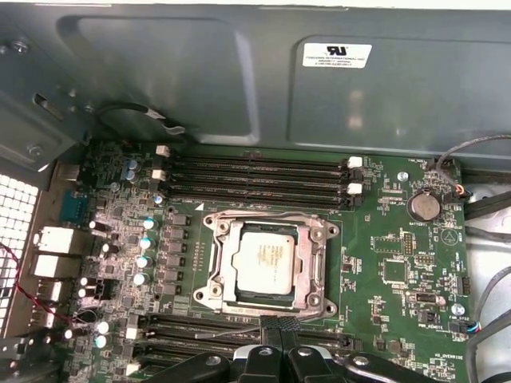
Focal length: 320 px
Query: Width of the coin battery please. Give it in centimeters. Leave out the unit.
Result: 2.4
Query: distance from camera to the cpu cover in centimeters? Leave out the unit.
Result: 22.9
